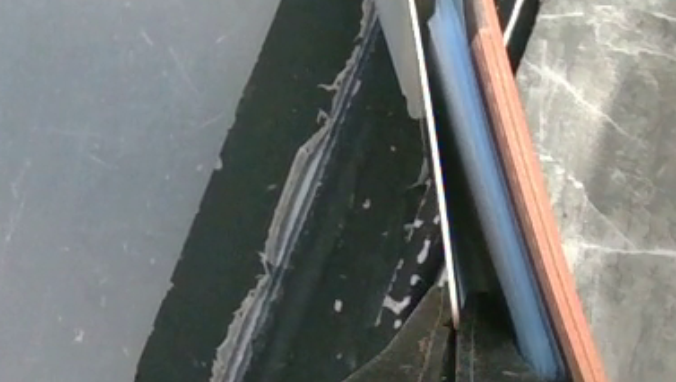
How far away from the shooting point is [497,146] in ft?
0.335

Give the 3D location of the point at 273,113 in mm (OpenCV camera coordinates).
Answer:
(-26, -33, 349)

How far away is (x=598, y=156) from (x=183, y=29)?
22.2cm

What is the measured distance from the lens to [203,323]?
1.114 ft

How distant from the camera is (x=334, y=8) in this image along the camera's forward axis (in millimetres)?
345

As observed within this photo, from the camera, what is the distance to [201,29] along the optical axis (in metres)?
0.392

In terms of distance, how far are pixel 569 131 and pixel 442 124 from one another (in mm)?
176

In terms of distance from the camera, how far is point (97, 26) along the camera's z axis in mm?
440

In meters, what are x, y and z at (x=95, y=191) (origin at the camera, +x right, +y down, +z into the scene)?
(-0.114, 0.000, 0.404)

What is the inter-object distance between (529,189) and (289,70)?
0.260 metres

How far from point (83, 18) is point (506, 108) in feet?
1.273

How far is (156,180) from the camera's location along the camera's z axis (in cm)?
38.1

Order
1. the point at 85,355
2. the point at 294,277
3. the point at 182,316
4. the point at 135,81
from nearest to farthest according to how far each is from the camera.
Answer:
1. the point at 294,277
2. the point at 182,316
3. the point at 85,355
4. the point at 135,81

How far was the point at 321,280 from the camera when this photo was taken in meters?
0.315

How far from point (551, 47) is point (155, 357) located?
21.1cm

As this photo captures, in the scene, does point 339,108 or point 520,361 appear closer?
point 520,361

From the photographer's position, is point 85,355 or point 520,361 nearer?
point 520,361

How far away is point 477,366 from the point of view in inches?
3.95

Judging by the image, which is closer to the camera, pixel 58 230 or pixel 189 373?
pixel 189 373

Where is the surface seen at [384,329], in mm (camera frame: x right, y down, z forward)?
(18, 52, 294)

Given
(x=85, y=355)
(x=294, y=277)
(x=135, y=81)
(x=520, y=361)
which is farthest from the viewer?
(x=135, y=81)

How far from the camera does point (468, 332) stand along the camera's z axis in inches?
4.55

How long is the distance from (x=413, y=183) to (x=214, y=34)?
0.453 ft
